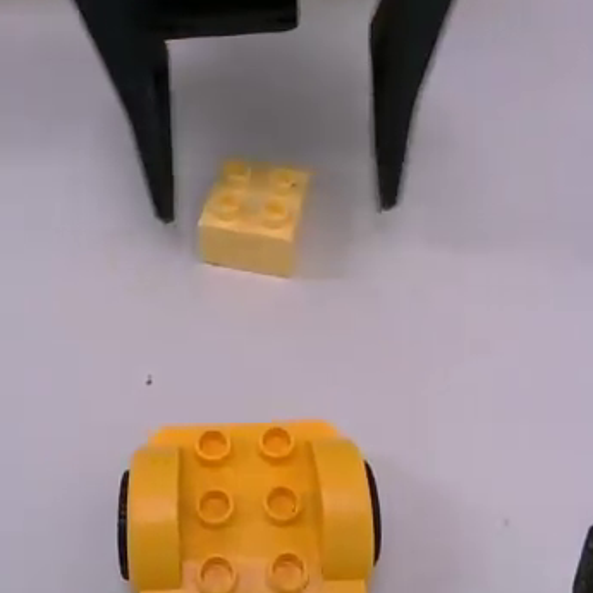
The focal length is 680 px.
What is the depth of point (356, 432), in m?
0.198
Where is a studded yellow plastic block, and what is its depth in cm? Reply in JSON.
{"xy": [253, 208], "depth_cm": 22.8}
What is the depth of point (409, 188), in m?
0.262
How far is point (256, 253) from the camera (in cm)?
22.7
